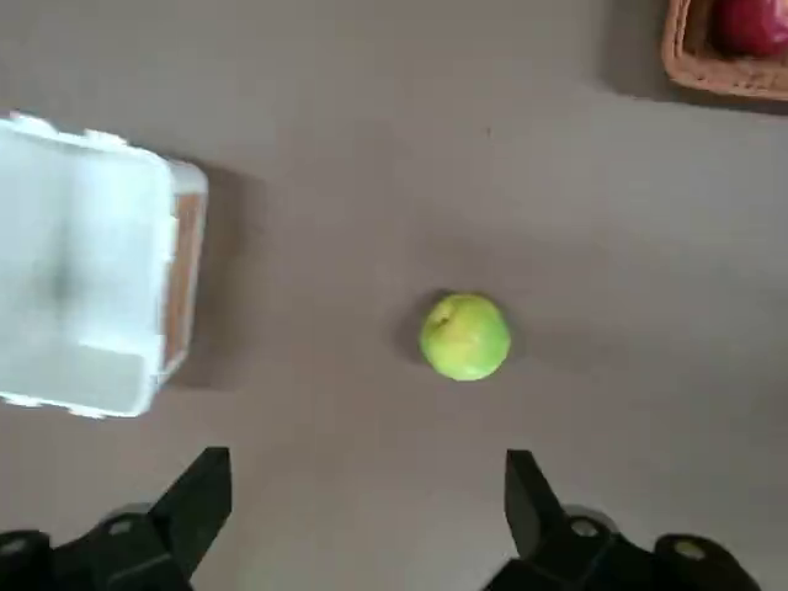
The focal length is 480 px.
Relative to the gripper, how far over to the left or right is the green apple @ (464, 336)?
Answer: right 6.5 centimeters
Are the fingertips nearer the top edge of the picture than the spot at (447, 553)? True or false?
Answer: true
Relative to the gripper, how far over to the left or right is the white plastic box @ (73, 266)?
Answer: left 30.7 centimeters
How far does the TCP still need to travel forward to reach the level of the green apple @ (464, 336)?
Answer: 27.4 centimeters
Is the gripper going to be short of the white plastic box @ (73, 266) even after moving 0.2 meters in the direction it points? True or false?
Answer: true
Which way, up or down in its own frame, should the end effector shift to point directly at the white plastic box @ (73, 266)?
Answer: up
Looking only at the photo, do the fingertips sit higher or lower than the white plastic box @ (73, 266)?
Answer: lower
